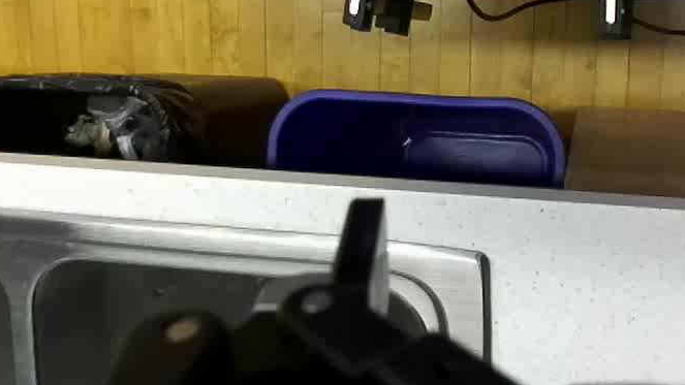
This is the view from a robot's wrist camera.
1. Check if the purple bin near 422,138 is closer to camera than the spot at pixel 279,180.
no
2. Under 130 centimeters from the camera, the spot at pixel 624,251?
yes
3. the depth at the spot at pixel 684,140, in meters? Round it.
1.00 meters from the camera.
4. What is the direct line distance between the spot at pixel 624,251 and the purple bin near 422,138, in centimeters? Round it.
Roughly 77 centimeters.
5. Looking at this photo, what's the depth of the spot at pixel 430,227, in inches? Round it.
Depth: 23 inches.
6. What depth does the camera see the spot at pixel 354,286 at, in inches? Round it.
Looks like 5 inches.
